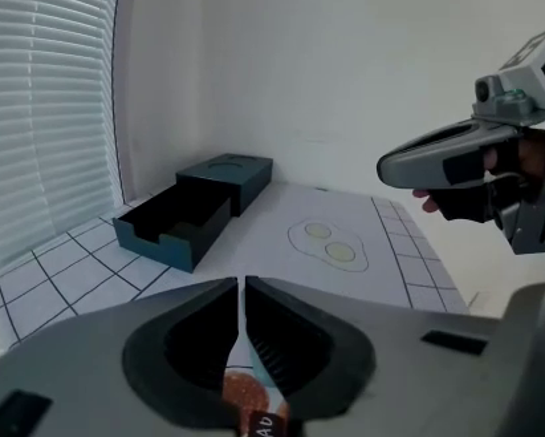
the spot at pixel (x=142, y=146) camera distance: 36.9 cm
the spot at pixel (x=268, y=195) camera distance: 47.4 cm
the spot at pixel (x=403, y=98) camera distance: 40.1 cm
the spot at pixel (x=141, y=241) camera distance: 22.9 cm
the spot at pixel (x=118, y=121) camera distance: 29.3 cm
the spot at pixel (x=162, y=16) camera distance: 28.3 cm
